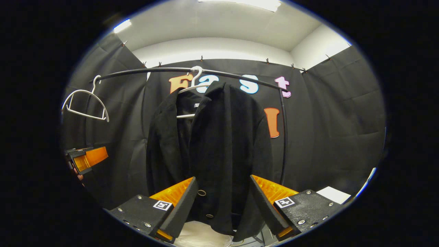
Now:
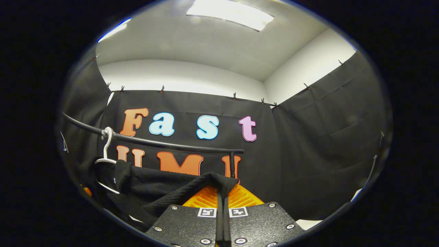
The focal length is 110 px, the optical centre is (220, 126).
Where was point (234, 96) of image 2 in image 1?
[267, 61]
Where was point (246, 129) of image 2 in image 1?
[281, 87]
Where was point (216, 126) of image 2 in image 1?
[256, 83]
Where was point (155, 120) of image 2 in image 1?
[201, 82]
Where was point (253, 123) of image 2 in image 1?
[287, 82]
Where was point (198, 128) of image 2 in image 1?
[241, 85]
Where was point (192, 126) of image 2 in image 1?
[236, 83]
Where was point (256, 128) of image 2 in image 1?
[290, 87]
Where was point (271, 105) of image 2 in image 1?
[301, 70]
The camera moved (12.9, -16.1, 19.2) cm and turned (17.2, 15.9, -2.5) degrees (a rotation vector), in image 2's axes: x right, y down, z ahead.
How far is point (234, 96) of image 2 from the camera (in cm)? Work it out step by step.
Match in image 1: (267, 61)
Lens distortion: too large to triangulate
Depth by eye ≈ 140.1 cm
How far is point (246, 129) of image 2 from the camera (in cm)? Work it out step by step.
Match in image 1: (281, 87)
Lens distortion: too large to triangulate
Depth by eye ≈ 112.6 cm
